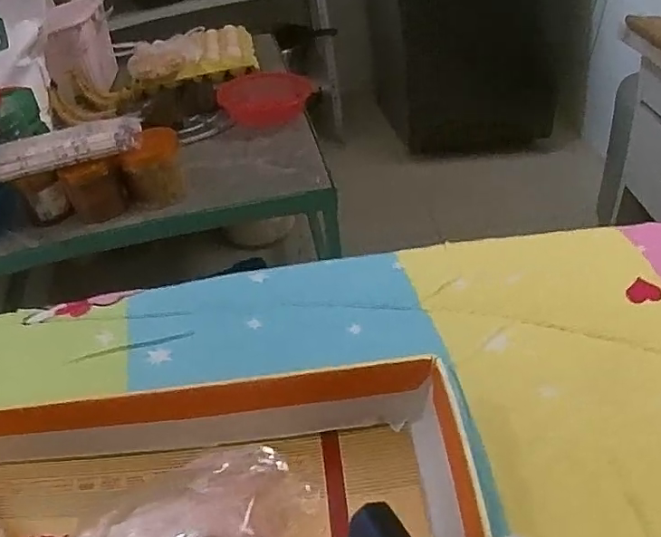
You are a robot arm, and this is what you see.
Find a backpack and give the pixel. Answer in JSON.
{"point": null}

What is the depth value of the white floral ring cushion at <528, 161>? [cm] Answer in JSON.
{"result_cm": null}

